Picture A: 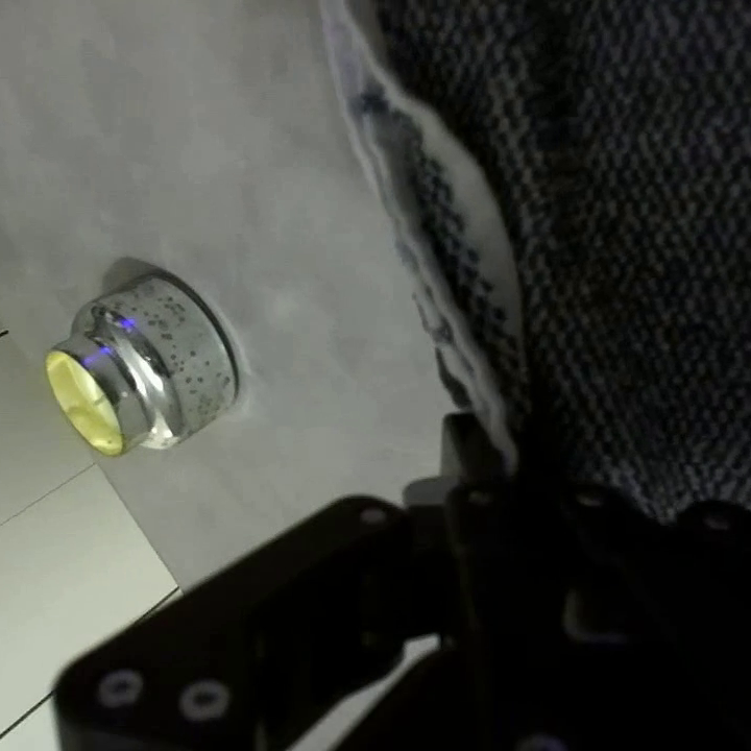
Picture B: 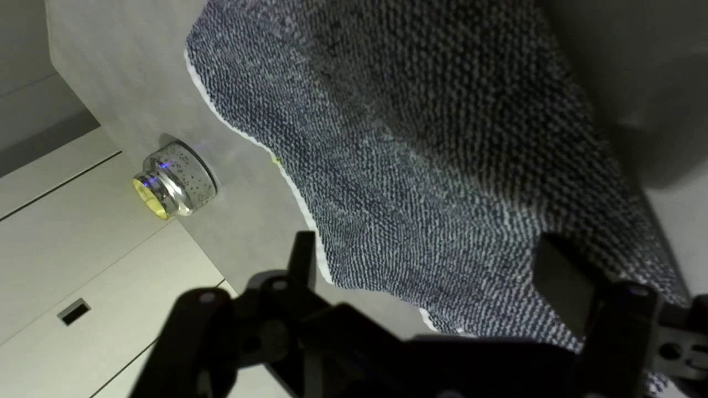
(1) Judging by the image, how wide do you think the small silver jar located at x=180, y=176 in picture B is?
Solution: Roughly 8.3 centimeters.
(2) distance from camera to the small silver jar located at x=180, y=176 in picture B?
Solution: Roughly 44.5 centimeters.
